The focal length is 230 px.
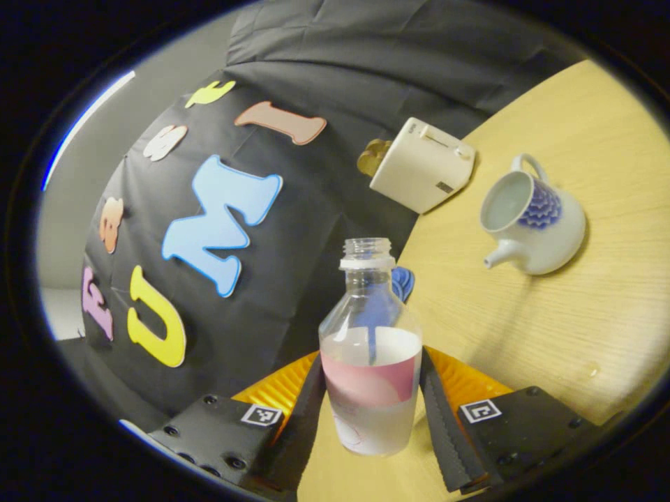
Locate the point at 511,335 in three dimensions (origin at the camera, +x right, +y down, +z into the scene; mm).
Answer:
(152, 86, 136)

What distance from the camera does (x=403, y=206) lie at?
567 mm

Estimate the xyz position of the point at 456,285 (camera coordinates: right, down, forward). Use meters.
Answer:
(0.168, 0.055, 0.273)

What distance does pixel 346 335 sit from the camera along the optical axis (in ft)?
0.361

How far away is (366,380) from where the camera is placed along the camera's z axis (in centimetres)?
9.8

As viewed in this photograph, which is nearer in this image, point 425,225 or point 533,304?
point 533,304

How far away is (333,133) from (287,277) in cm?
48.6

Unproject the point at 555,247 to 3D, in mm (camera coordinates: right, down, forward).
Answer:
(158, -4, 103)

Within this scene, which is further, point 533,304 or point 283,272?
point 283,272

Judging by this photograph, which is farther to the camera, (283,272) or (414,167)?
(283,272)

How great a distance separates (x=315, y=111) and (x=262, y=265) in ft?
1.866

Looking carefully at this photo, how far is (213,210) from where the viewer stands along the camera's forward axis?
0.560 metres

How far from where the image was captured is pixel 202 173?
57.2 centimetres

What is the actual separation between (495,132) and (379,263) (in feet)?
1.623

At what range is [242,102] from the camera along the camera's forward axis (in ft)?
1.978

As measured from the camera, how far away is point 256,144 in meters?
0.582

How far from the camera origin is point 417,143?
0.344 meters

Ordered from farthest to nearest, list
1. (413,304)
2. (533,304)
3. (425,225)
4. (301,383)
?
(425,225)
(413,304)
(533,304)
(301,383)

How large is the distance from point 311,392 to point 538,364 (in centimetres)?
16.3

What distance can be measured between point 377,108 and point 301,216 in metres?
0.489

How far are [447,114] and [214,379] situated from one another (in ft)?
4.132

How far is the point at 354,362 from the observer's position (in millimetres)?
102

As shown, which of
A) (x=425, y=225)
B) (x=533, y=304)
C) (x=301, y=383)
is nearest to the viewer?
(x=301, y=383)
